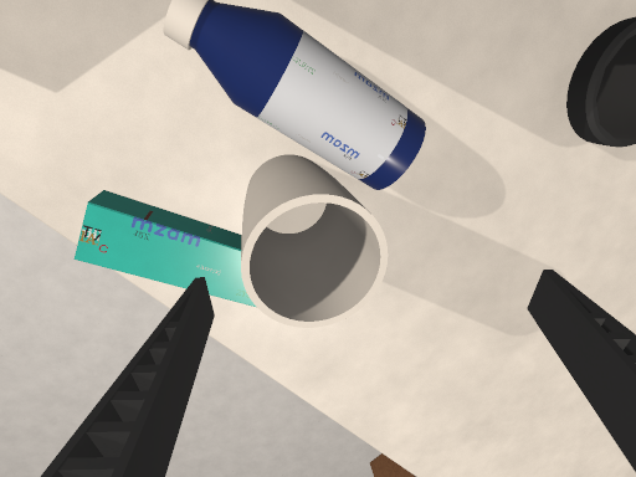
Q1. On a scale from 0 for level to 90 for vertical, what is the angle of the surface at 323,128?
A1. about 26°

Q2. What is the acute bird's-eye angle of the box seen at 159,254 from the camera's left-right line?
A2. about 24°

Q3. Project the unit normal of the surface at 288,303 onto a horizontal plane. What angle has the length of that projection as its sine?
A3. about 90°

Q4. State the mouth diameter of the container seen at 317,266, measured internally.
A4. about 6.1 centimetres

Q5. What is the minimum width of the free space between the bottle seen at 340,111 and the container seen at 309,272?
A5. about 0.5 centimetres

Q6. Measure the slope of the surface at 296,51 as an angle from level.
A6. about 30°

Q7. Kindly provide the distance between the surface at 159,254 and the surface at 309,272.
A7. about 10.0 centimetres

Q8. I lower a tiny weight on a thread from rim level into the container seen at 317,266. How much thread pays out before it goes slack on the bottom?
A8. about 10.7 centimetres

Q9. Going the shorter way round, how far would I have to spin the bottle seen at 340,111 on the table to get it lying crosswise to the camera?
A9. about 32°

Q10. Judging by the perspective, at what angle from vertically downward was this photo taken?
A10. about 26°

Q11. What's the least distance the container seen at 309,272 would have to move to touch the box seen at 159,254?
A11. about 0.7 centimetres

